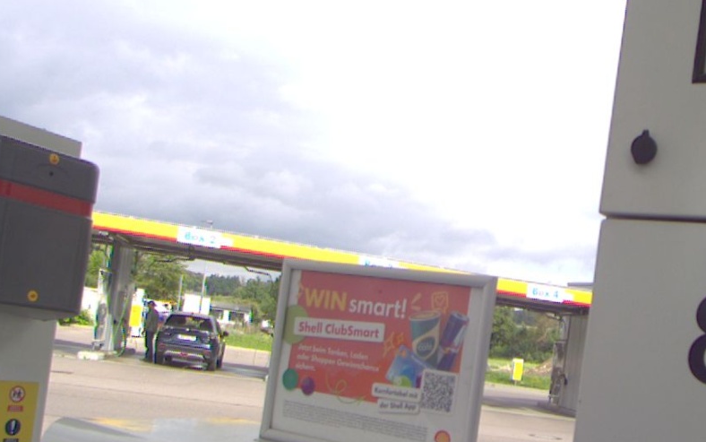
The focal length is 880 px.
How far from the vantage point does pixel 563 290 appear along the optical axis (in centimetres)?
2525

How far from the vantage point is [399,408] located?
22.2 meters

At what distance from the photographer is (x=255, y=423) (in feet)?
50.4

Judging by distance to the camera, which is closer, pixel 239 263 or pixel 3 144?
pixel 3 144

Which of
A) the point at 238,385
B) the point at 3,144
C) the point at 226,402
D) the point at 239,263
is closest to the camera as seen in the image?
the point at 3,144

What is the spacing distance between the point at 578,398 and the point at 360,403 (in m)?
8.72

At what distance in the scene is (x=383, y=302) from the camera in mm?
1571

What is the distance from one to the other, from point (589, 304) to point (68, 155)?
2420 centimetres

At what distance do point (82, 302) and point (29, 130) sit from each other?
47 centimetres

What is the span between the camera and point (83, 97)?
2.19 metres

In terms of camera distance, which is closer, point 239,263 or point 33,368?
point 33,368

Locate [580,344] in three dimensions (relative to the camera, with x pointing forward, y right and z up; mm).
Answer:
(27882, 7388, -3810)

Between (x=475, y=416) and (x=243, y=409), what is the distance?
7784 millimetres

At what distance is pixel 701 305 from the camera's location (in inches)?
1000

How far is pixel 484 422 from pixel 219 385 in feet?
21.4

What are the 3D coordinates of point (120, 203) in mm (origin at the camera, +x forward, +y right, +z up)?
(2202, -530, 29)

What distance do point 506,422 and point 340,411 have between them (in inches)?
199

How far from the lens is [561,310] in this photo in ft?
92.7

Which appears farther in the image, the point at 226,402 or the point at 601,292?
the point at 601,292

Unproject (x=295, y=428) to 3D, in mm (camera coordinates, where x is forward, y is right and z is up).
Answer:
(15478, -992, -3485)

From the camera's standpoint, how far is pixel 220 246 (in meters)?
24.7

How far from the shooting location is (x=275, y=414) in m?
16.8

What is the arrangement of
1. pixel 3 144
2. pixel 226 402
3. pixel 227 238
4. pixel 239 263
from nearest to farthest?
pixel 3 144
pixel 226 402
pixel 227 238
pixel 239 263
